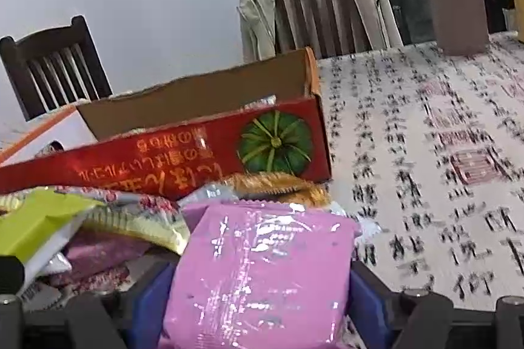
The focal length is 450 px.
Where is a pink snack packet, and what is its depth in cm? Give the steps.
Pixel: (259, 286)
Opposite edges: (169, 296), (348, 301)
Span in pixels = √((348 − 169)² + (301 − 296)²) = 179 px
Real span ≈ 5.0 cm
Distance = focal length × real span / span in pixels = 450 × 5.0 / 179 = 12.6 cm
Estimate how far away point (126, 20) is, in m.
1.689
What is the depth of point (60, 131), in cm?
51.9
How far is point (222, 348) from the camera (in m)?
0.108
